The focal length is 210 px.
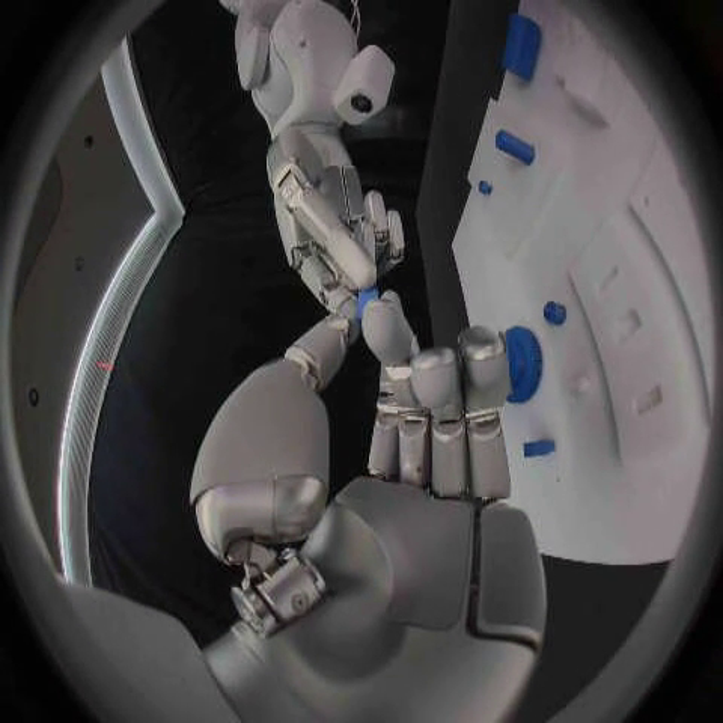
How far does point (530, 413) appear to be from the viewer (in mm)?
149

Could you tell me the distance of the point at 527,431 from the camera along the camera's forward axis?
0.494ft

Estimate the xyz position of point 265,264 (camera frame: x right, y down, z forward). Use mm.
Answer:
(-472, -371, 882)

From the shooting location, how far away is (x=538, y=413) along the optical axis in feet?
0.46

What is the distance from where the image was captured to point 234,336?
746 mm

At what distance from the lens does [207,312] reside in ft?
2.60

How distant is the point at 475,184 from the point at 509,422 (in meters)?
0.25

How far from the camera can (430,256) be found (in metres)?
0.52

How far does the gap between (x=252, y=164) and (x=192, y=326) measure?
2.897 feet

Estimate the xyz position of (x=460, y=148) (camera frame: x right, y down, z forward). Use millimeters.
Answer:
(178, -316, 279)

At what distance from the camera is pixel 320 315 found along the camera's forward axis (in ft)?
2.54

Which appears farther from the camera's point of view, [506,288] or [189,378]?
[189,378]

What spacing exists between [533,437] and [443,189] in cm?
44.8

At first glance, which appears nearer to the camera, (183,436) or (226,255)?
(183,436)

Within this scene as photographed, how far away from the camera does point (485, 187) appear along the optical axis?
18.2 centimetres

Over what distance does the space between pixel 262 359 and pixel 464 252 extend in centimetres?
69.2

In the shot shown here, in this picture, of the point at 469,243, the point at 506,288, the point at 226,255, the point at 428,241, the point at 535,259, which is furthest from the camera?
the point at 226,255

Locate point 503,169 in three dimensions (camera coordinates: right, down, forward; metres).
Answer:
(0.150, -0.165, 0.153)

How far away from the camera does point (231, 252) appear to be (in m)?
0.93

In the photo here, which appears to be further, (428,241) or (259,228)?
(259,228)

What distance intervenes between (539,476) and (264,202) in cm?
151.9

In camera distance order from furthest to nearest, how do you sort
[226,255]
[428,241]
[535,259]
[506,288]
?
[226,255]
[428,241]
[506,288]
[535,259]

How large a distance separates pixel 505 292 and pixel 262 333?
0.79 m
